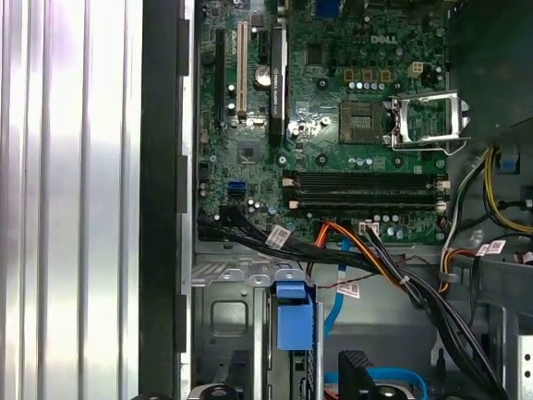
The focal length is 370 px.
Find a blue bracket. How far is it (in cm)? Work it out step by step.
Pixel: (296, 308)
Endpoints: (294, 282), (296, 349)
Apparent span = sqrt((296 - 294)**2 + (349 - 282)**2) = 67 px
Physical span ~ 4.0 cm
Distance = focal length * physical span / apparent span = 370 * 4.0 / 67 = 22.1 cm
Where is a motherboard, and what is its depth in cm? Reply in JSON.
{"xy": [300, 75], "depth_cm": 36.1}
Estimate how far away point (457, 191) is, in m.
0.371
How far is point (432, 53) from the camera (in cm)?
36.5
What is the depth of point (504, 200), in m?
0.377
